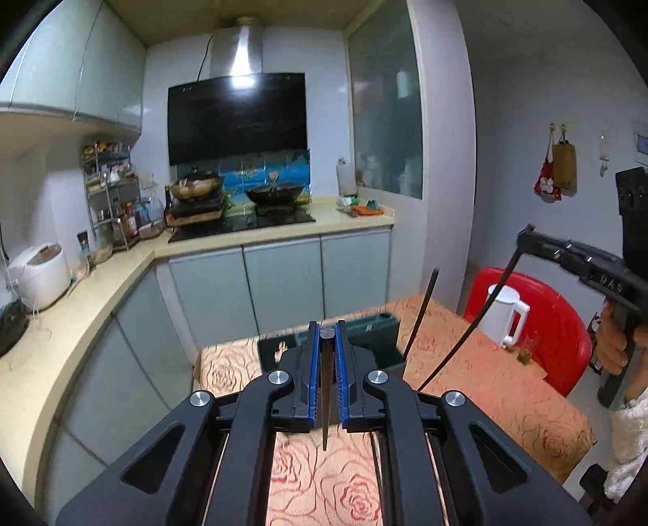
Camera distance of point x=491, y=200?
188.6 centimetres.
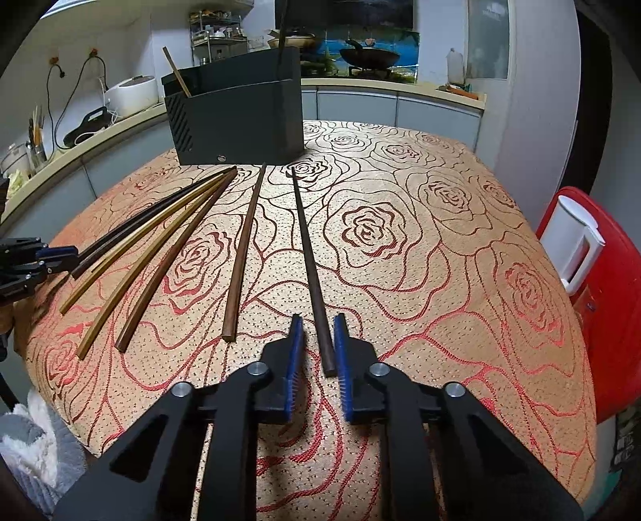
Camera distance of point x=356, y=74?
103.8 centimetres.
